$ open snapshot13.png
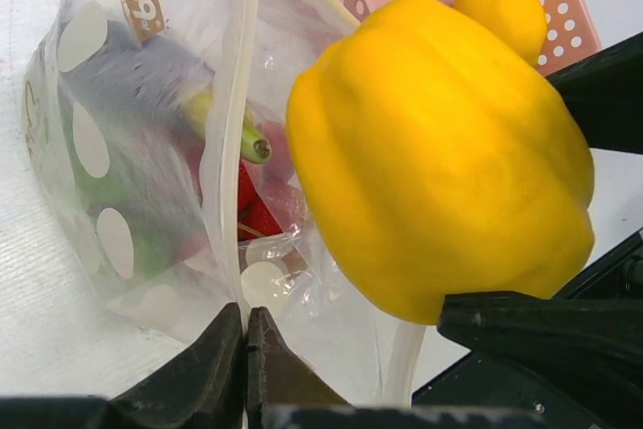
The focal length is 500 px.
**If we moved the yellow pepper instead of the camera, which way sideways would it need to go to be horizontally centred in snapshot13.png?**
Left.

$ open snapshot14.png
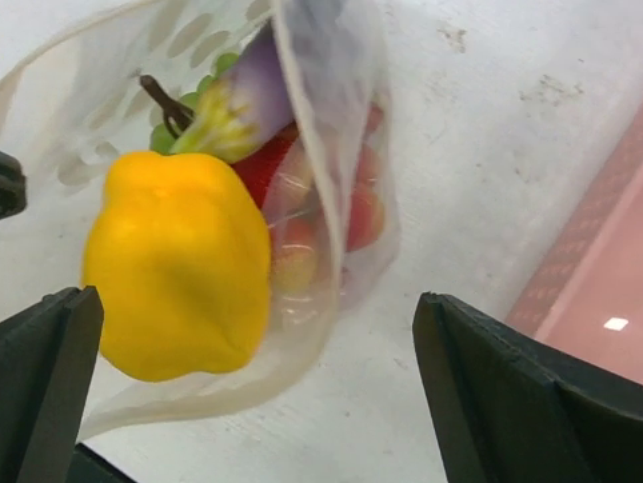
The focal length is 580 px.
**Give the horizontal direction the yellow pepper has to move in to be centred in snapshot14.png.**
Right.

